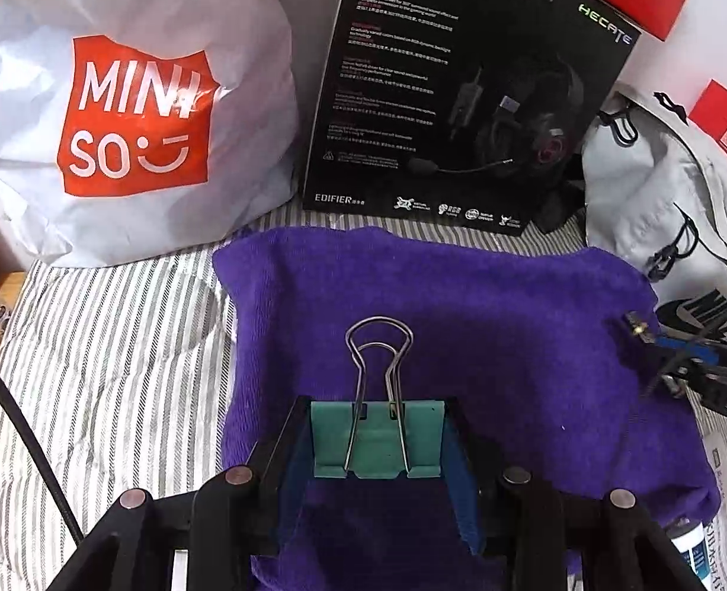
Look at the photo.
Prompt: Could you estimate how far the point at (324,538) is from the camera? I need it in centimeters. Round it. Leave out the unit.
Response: 14

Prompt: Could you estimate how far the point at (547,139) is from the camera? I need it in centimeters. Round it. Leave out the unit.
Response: 24

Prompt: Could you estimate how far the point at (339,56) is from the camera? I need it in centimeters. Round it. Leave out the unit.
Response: 19

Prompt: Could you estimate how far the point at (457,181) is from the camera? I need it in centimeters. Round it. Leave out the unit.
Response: 27

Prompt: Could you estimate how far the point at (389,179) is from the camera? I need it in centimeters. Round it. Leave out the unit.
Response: 27

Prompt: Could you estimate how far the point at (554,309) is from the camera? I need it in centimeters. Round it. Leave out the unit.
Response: 27

